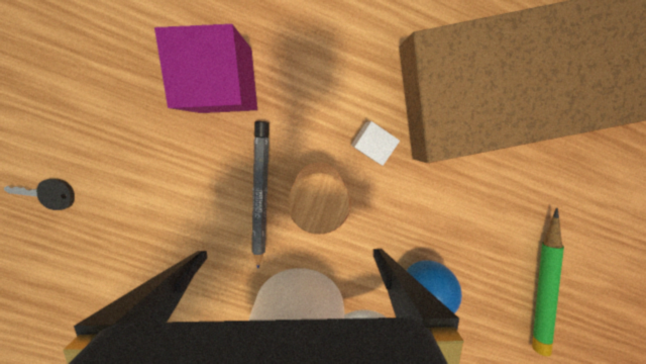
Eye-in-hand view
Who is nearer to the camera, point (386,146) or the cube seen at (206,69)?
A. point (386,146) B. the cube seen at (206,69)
B
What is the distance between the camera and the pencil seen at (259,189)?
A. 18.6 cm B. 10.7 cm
A
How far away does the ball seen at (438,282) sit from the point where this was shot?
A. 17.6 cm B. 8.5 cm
A
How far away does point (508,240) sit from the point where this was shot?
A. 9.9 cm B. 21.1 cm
B
